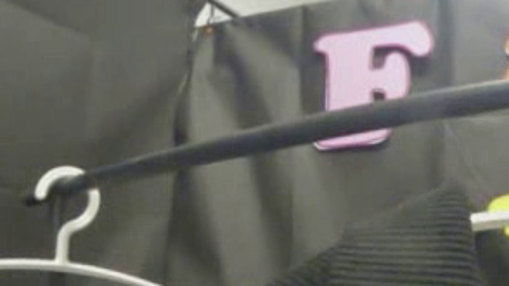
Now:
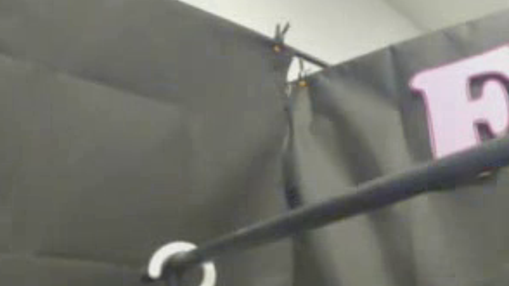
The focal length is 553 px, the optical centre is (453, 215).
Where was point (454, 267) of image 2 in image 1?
[329, 229]
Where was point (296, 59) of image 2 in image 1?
[208, 6]
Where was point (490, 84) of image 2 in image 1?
[394, 56]
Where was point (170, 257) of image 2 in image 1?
[57, 180]
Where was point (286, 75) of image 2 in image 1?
[195, 20]
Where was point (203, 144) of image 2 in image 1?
[102, 79]
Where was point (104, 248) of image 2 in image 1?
out of view
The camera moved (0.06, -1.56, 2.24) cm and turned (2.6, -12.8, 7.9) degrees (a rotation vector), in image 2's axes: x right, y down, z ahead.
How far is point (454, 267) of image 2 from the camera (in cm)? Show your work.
Same point in image 1: (329, 229)
Lens distortion: too large to triangulate
Depth by eye ~ 124.4 cm
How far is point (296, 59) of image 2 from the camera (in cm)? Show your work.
Same point in image 1: (208, 6)
Lens distortion: too large to triangulate
Depth by eye ~ 169.0 cm
